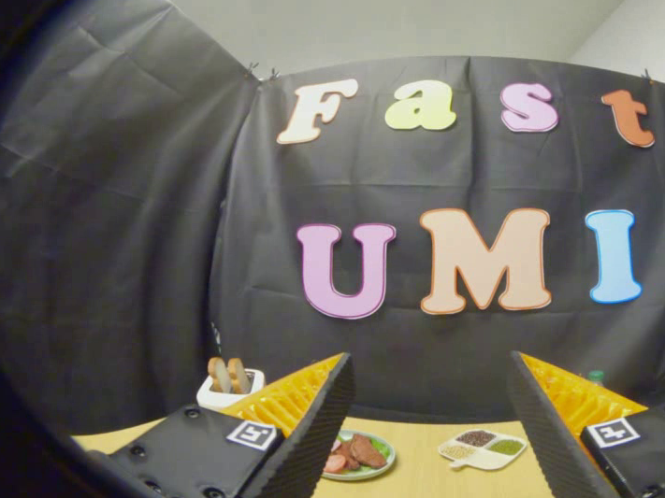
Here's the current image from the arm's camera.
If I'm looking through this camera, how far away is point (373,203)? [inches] 33.8 in.
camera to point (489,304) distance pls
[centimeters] 69.1 cm.
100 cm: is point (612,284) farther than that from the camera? No.
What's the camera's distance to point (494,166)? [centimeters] 73.6 cm.
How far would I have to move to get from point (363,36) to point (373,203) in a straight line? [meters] 1.485 m.
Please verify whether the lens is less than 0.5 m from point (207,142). No.
